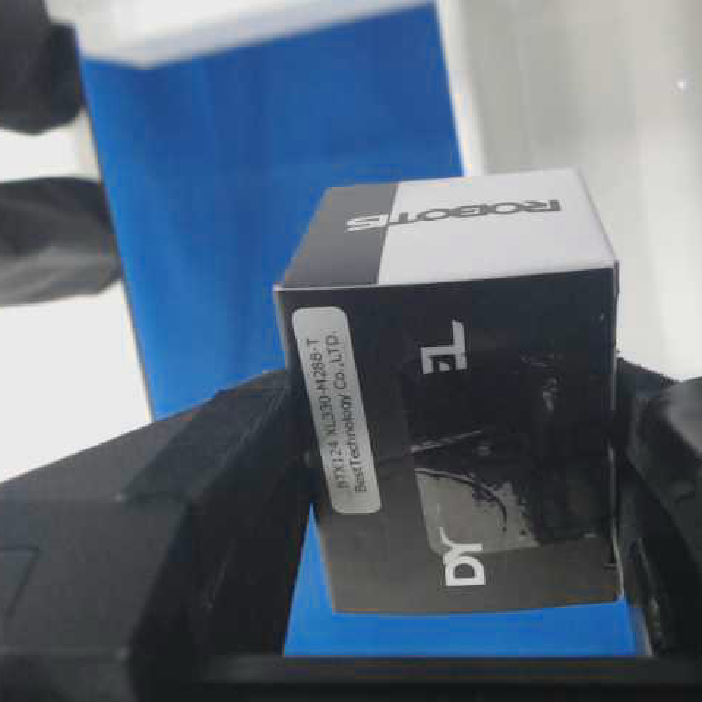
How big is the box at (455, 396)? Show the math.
Actual size ≈ 7.3 cm
Edges: (438, 181), (473, 611)
Apparent size = √((473 - 438)² + (611 - 181)²) = 431 px
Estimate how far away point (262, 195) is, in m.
0.439
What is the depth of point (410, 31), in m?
0.406
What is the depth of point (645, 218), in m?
0.397
